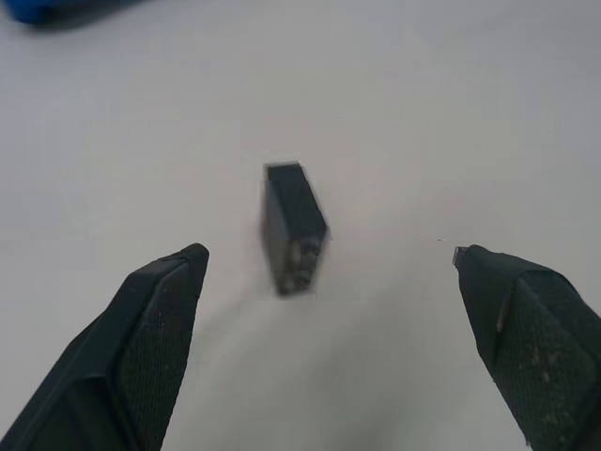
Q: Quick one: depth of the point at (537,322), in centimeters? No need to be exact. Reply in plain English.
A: That's 7 cm.
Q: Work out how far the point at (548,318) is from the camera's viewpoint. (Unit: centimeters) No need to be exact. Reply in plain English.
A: Close to 6 cm.
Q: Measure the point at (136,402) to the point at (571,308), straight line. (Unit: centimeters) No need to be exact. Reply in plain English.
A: 8 cm
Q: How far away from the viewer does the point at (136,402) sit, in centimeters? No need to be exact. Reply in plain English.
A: The point at (136,402) sits about 6 cm away.
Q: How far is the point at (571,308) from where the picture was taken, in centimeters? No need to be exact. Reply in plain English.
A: Looks like 6 cm.
